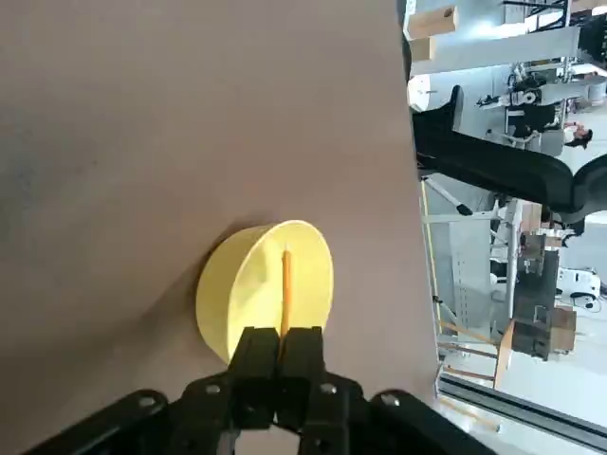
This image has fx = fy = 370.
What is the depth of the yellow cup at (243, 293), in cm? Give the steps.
Real size ~ 11.4 cm
Edge pixels: (194, 311), (332, 262)
Apparent size = sqrt((332 - 194)**2 + (311 - 262)**2) = 146 px
Depth = focal length * real size / apparent size = 370 * 11.4 / 146 = 28.9 cm
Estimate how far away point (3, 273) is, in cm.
16.1
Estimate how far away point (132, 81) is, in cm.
19.8
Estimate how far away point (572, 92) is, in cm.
167.6
